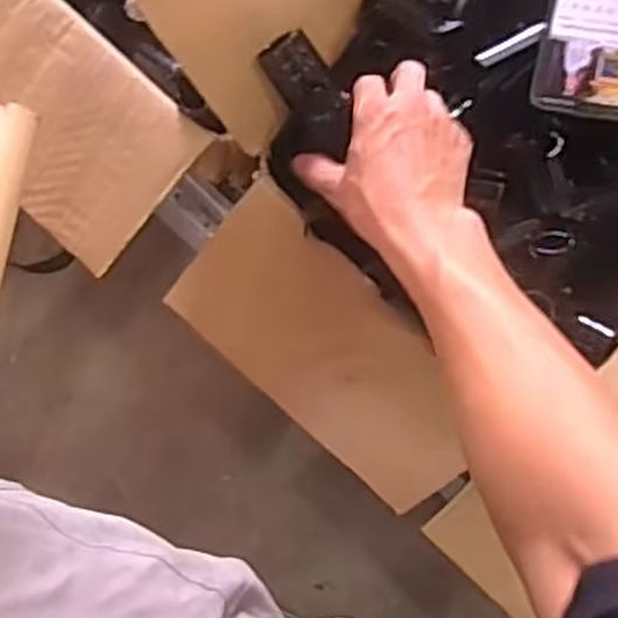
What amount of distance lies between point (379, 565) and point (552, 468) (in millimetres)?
555

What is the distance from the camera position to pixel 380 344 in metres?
0.65

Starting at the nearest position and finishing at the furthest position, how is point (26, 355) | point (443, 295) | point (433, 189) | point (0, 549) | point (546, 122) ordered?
1. point (0, 549)
2. point (443, 295)
3. point (433, 189)
4. point (546, 122)
5. point (26, 355)

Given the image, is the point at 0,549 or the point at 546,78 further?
the point at 546,78

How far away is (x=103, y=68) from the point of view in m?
0.64

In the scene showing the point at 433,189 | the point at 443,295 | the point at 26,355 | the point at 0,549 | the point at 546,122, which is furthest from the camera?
the point at 26,355

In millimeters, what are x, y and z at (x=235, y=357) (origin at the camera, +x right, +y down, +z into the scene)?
(-60, 39, 702)

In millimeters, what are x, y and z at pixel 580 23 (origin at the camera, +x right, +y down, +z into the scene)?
(175, -184, 630)

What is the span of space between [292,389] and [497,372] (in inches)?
10.80

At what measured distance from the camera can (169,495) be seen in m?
0.89

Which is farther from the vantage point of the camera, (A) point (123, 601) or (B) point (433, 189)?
(B) point (433, 189)

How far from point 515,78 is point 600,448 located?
321 mm

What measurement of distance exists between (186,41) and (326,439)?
315 mm

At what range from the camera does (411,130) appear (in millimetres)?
566

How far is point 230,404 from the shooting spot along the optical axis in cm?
90.0

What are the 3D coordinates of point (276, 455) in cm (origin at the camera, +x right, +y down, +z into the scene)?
(-3.5, 15.4, 90.5)

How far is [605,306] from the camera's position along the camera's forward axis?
651mm

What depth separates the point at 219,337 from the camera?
27.50 inches

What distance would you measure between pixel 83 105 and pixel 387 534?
52.8cm

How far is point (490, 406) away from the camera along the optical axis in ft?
1.42

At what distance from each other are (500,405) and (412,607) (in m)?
0.55

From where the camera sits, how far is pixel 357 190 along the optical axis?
56.5 centimetres
